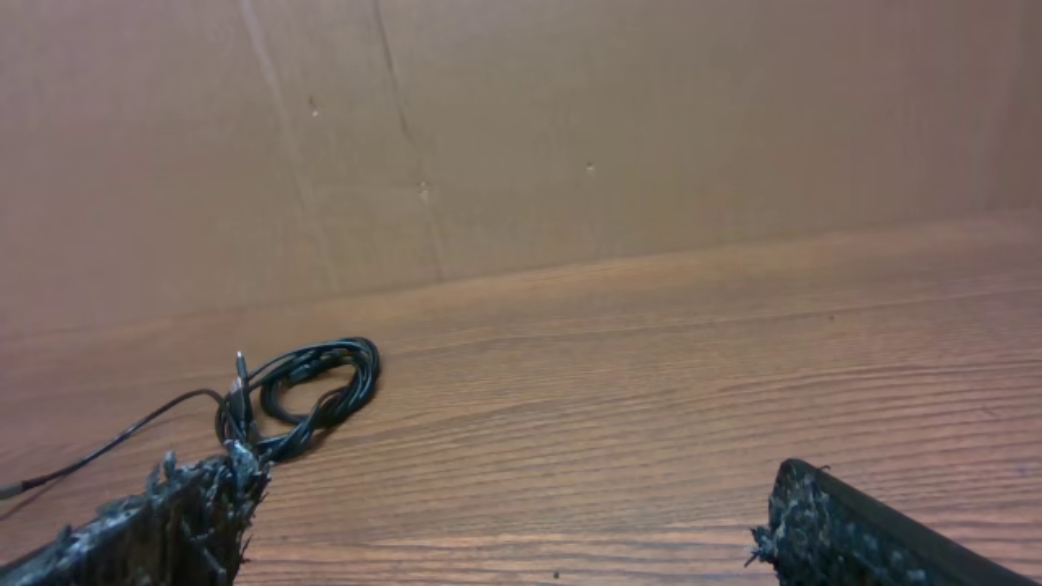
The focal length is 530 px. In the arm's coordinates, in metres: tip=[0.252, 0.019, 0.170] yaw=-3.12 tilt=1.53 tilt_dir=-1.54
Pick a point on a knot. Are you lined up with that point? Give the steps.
Knot: pixel (310, 391)
Spot straight below the gripper: below the picture
Error right in the picture ≈ -0.226 m
Error up in the picture ≈ 0.315 m
Picture right, in the arm's axes = (cos(yaw), sin(yaw)) = (cos(-3.12), sin(-3.12)) = (-1.000, -0.022)
Picture up, in the arm's axes = (-sin(yaw), cos(yaw)) = (0.022, -1.000)
Move = error right × picture right + error up × picture up = -0.226 × (-1.000, -0.022) + 0.315 × (0.022, -1.000) = (0.233, -0.310) m
Target = tip + move = (0.252, 0.019) + (0.233, -0.310) = (0.485, -0.291) m
Distance to move = √(0.233² + (-0.310)²) = 0.388 m
Lined up (within 0.02 m)? 0.388 ≥ 0.02, so no
